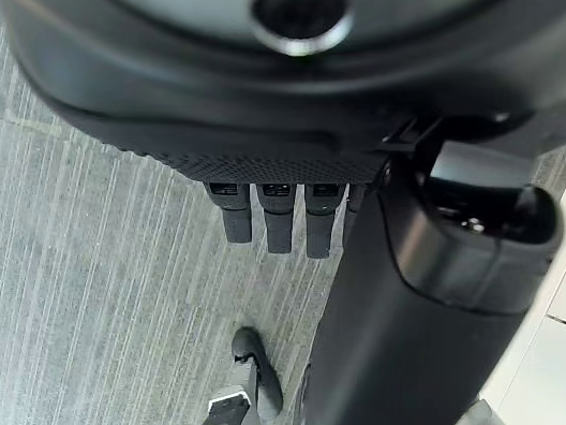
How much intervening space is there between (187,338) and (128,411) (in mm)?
219

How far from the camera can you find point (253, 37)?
49mm

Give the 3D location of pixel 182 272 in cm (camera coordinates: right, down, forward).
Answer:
(-19.1, 11.5, 62.6)

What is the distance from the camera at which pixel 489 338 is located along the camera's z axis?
0.056 metres

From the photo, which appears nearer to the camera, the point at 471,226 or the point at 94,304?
the point at 471,226

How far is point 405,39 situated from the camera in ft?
0.156

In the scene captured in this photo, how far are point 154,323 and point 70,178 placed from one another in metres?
0.321

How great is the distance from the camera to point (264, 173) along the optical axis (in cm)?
8.7

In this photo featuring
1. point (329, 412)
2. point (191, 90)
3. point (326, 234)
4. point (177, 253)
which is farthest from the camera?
point (177, 253)

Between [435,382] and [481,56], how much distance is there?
5.9 cm

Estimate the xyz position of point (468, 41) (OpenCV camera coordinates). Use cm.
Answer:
(2.6, -2.3, 4.6)

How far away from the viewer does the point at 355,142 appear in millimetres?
62

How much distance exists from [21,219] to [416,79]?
83.1 cm

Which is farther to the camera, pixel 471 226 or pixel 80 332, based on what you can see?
pixel 80 332

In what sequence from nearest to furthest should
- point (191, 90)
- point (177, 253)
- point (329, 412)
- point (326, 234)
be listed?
point (191, 90) < point (329, 412) < point (326, 234) < point (177, 253)

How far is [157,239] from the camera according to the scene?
0.632m

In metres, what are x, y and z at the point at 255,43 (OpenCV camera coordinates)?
(-0.004, -0.024, 0.049)

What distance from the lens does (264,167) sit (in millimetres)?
82

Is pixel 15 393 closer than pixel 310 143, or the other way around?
pixel 310 143

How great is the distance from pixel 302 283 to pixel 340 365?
52.6 cm

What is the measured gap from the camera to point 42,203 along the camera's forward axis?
0.671m

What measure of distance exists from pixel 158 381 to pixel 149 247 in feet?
0.905

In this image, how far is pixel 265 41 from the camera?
1.94 inches
